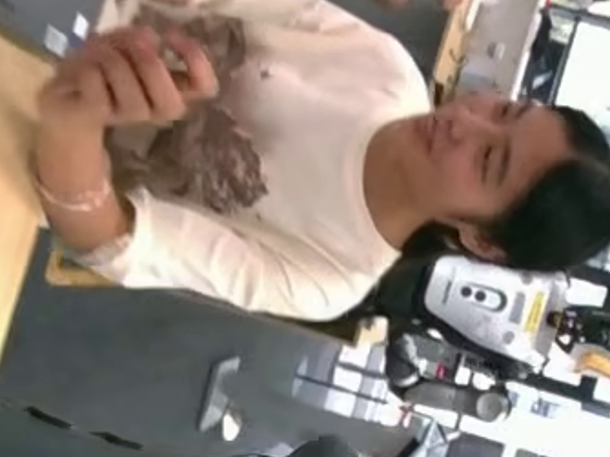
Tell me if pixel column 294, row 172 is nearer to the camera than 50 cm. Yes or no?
no
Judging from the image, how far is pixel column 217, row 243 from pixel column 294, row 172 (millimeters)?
116
